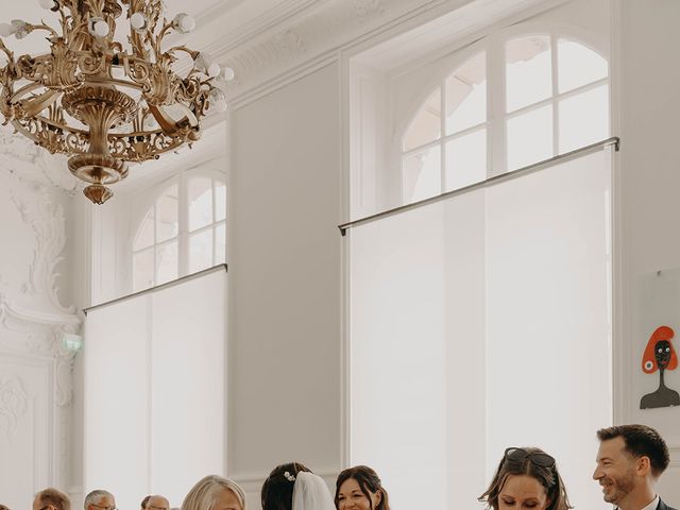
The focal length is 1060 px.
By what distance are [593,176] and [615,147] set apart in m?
0.28

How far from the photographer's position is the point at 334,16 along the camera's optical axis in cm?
860

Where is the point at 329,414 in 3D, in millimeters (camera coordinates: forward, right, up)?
(8195, -78, -1239)

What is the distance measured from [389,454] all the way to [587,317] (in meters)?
1.94

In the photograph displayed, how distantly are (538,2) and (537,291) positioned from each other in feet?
6.99

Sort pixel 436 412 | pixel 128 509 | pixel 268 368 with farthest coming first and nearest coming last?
1. pixel 128 509
2. pixel 268 368
3. pixel 436 412

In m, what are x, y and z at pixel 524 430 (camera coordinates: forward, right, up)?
(6.74, 1.18, -1.12)

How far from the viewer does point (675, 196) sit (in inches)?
240

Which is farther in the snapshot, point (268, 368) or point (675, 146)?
point (268, 368)

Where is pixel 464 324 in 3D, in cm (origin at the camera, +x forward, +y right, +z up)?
(723, 85, -48)

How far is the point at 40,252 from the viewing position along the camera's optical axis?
37.9 feet

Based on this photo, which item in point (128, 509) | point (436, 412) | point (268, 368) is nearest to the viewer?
point (436, 412)

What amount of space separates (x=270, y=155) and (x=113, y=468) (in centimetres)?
392

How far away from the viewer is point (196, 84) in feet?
18.6

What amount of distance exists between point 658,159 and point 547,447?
6.20 feet

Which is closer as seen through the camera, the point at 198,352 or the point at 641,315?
the point at 641,315

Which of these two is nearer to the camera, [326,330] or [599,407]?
[599,407]

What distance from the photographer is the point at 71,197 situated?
470 inches

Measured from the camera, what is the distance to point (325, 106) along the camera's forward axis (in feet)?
28.6

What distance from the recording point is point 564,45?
7.35 m

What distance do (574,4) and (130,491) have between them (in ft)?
21.3

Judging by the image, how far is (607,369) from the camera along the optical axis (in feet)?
21.0

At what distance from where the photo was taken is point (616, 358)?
6.23 m
